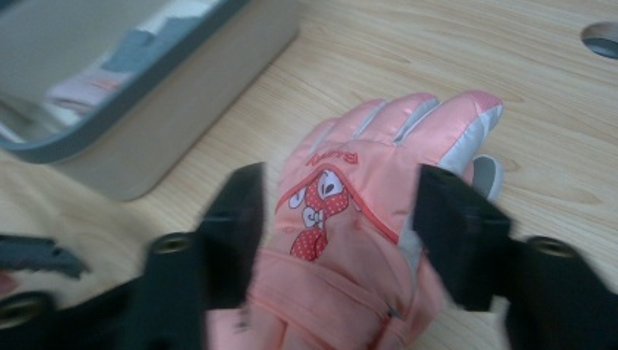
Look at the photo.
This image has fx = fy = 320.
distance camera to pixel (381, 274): 12 centimetres
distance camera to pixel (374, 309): 11 centimetres
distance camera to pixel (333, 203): 15 centimetres
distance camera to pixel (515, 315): 6 centimetres
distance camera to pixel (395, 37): 31 centimetres
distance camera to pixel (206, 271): 7 centimetres
